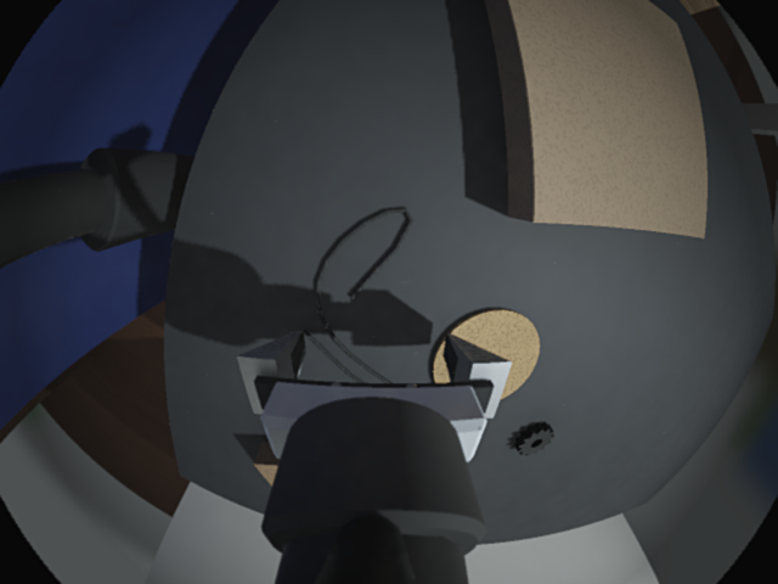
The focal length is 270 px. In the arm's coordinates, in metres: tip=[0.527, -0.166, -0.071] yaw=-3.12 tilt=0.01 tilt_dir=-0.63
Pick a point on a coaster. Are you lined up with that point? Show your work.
Coaster: at (499, 338)
Spot straight below the gripper: (374, 335)
Gap right in the image ≈ 0.089 m
Gap up in the image ≈ 0.000 m
Image right, in the arm's axes = (cos(yaw), sin(yaw)) = (cos(-3.12), sin(-3.12)) = (-1.000, -0.022)
Image up, in the arm's axes = (-sin(yaw), cos(yaw)) = (0.022, -1.000)
Move = gap right * image right + gap up * image up = 0.089 * (-1.000, -0.022) + 0.000 * (0.022, -1.000) = (-0.089, -0.002) m
Target = tip + move = (0.527, -0.166) + (-0.089, -0.002) = (0.438, -0.168) m
Length of the move = sqrt((-0.089)^2 + (-0.002)^2) = 0.089 m
Lined up (within 0.02 m)? 0.089 >= 0.02, so no
